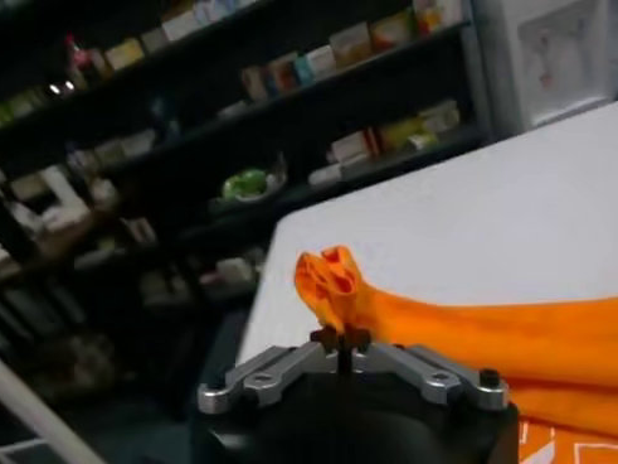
The z-distance from the camera to pixel (363, 75) is 170 centimetres.
Pixel (306, 194) lies at roughly 168 centimetres from the camera.
The estimated depth of pixel (25, 303) from the camera is 223 centimetres.
Along the camera's viewing axis, pixel (53, 330) is 223 centimetres out.
Pixel (541, 37) has a depth from the camera of 128 centimetres.
